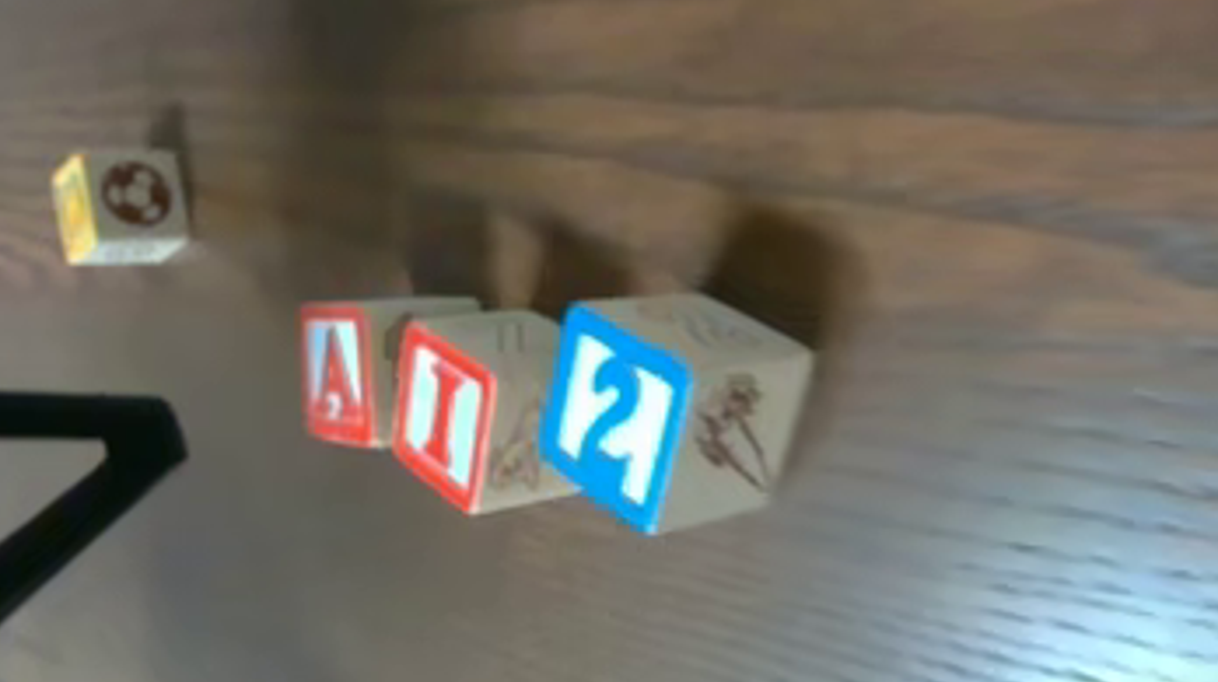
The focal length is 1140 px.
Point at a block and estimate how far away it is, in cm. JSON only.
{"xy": [684, 382], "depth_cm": 17.0}
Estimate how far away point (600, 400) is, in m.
0.183
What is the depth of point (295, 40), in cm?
29.7
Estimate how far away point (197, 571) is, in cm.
39.7
